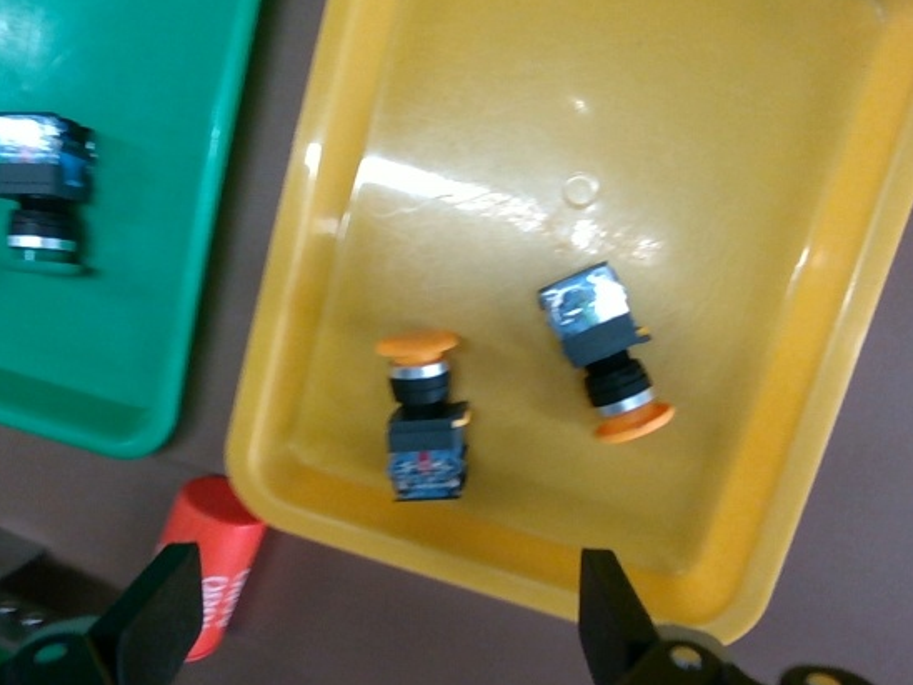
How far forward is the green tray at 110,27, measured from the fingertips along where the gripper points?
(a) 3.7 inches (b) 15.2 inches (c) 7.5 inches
(c) 7.5 inches

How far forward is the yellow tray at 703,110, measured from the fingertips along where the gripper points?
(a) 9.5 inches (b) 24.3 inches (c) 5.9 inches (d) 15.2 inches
(c) 5.9 inches

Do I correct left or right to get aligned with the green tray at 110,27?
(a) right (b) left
(b) left

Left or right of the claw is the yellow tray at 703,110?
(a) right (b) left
(a) right

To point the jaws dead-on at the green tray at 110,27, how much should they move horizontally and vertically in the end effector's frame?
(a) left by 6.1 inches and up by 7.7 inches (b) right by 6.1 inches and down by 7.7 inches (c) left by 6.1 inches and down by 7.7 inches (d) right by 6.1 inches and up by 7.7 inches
(a) left by 6.1 inches and up by 7.7 inches

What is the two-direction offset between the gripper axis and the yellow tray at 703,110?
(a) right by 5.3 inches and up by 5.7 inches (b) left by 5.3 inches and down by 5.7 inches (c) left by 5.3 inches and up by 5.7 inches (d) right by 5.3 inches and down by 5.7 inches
(a) right by 5.3 inches and up by 5.7 inches

